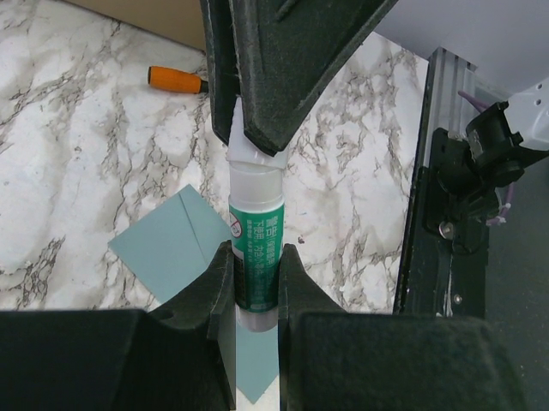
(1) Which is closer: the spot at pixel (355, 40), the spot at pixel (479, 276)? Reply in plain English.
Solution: The spot at pixel (355, 40), I think.
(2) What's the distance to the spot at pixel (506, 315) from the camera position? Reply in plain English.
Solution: It's 18.4 inches away.
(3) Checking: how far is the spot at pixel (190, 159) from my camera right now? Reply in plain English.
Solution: Around 16.3 inches.
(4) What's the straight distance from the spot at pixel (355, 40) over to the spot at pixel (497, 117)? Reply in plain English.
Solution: I'd say 15.4 inches.
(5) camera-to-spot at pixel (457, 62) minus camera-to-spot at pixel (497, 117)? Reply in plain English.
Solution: Depth difference is 10.1 inches.
